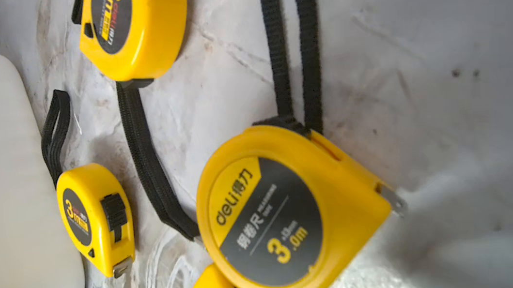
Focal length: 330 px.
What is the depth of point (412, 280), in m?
0.102
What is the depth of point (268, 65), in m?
0.123
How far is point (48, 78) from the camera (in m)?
0.252
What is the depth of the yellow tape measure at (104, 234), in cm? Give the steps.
Physical size ≈ 6.4 cm
Endpoints: (79, 167), (119, 275)
Apparent size = √((119 − 79)² + (275 − 167)²) = 115 px
Depth = focal length × physical size / apparent size = 330 × 6.4 / 115 = 18.4 cm
